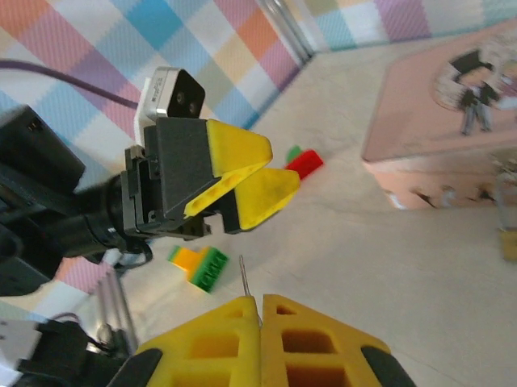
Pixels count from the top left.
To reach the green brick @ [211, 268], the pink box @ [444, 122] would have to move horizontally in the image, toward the left.
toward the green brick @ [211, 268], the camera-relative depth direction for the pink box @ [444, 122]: farther
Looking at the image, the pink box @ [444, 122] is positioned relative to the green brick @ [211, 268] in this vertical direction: up.
